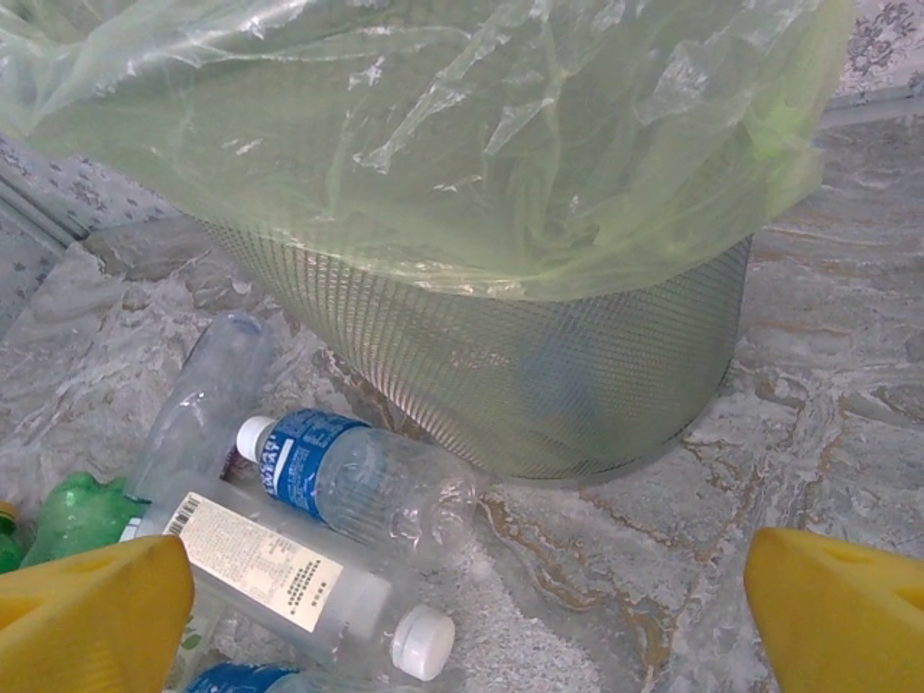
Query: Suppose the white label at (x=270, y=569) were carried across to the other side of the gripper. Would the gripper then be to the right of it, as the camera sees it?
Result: no
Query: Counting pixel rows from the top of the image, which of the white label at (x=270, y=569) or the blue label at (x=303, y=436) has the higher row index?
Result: the white label
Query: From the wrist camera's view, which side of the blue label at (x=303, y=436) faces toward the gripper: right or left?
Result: right
